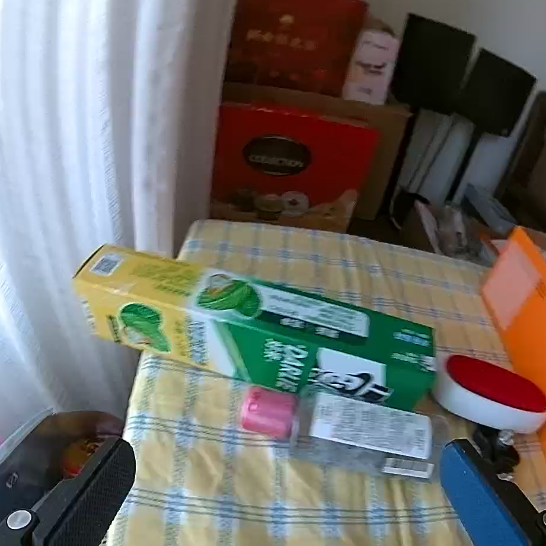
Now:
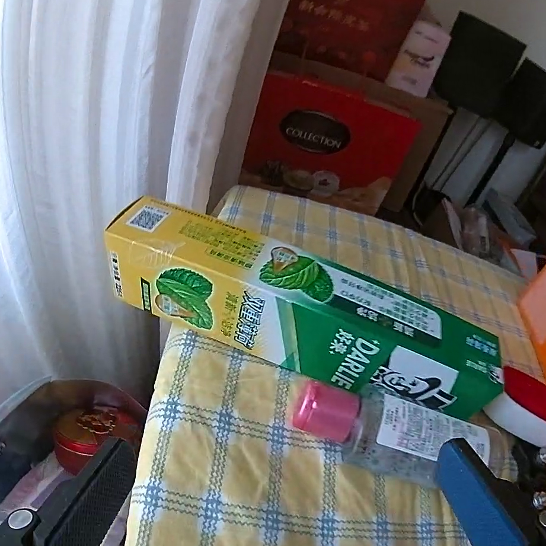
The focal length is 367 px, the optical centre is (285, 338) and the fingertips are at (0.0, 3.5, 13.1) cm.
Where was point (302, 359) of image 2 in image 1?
[249, 370]
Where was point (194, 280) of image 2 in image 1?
[147, 311]
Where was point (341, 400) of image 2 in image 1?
[278, 401]
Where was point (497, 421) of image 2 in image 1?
[449, 409]
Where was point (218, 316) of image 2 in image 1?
[172, 339]
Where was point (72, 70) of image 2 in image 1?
[35, 137]
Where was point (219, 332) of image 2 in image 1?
[177, 353]
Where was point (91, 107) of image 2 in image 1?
[56, 166]
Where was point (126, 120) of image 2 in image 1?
[90, 173]
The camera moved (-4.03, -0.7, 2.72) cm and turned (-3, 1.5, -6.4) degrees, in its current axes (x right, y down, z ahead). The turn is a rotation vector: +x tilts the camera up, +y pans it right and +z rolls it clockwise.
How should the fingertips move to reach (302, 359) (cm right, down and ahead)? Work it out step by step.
Match in image 1: (249, 370)
Lens distortion: small
Corrected for the turn = (249, 370) rotated by (3, -1.5, 6.4) degrees = (237, 346)
Disparity in x = 237 - 302 = -65 px
Pixels from centre = 237 - 285 = -48 px
Depth = (focal length · move right - pixels from centre · move ahead) / disparity = (367 · (-4.03) - (-48) · 2.72) / (-65) = (-1479.01 - (-130.56)) / (-65) = -1348.45 / (-65) = 20.7 cm
Right of the camera = (x - centre x) · depth / focal length = (302 - 285) · 20.7 / 367 = 1.0 cm
Down from the camera = (y - centre y) · depth / focal length = (359 - 338) · 20.7 / 367 = 1.2 cm
From the fingertips = (right, down, depth) - fingertips = (1.0, 1.2, 20.7) - (0.0, 3.5, 13.1) = (1.0, -2.3, 7.6) cm
Between the fingers? no
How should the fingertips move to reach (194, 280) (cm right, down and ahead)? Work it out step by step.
Match in image 1: (147, 311)
Lens distortion: too large to triangulate
Estimated depth ≈ 18.0 cm
Right of the camera ≈ -4.6 cm
Down from the camera ≈ -3.0 cm
From the fingertips = (right, down, depth) - fingertips = (-4.6, -3.0, 18.0) - (0.0, 3.5, 13.1) = (-4.6, -6.5, 4.9) cm
Between the fingers? no
